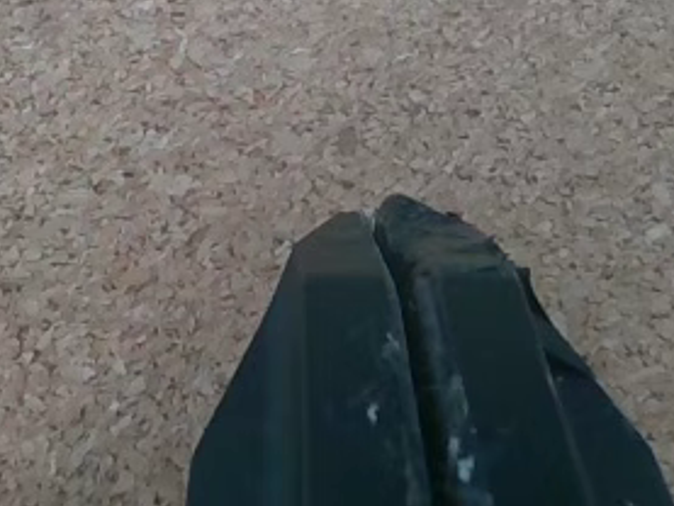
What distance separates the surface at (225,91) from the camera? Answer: 12.2cm.
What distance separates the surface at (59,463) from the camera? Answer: 9.5cm.
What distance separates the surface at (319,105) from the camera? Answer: 12.1cm.
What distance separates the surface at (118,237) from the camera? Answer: 10.9cm.
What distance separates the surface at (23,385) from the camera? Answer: 9.9cm.
